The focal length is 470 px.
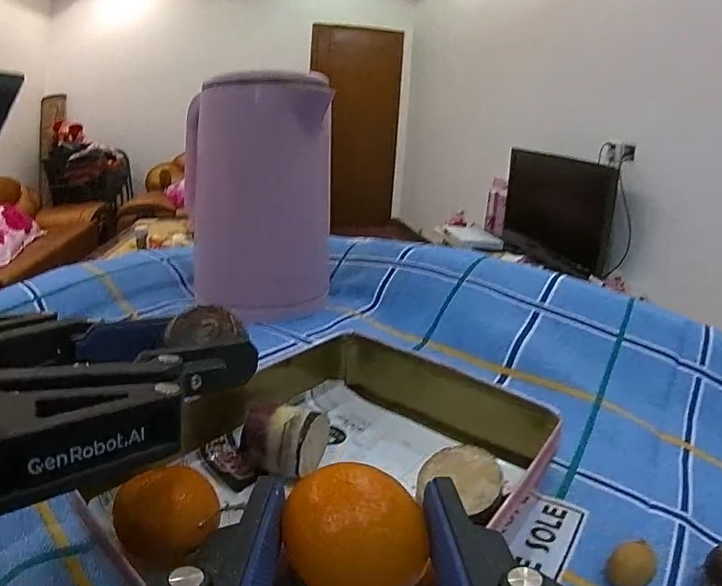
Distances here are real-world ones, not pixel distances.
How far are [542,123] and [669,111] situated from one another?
0.876 metres

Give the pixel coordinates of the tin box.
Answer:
(542, 455)

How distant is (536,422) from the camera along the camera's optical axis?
0.741ft

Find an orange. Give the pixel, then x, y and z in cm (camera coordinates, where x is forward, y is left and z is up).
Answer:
(355, 535), at (9.5, 0.1, -5.5)

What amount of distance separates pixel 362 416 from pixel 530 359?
0.487 ft

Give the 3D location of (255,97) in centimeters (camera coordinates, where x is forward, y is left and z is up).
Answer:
(35.5, 8.5, 16.6)

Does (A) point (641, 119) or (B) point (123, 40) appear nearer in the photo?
(A) point (641, 119)

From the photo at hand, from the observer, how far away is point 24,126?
3178 mm

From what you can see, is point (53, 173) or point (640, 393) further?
point (53, 173)

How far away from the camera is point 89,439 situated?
8.8 cm

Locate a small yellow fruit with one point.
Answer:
(630,566)

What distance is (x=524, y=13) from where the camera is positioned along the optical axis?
220.3 centimetres

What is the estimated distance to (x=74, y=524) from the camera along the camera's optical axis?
16.9cm

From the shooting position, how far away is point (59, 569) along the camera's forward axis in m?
0.141

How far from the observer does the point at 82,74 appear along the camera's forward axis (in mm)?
3510

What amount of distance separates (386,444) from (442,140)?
11.567 feet

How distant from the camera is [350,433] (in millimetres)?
264

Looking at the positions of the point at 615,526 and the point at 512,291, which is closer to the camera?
the point at 615,526

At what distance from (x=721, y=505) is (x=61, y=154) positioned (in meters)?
4.382

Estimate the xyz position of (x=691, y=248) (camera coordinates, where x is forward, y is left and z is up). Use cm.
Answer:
(127.8, -111.3, 19.9)
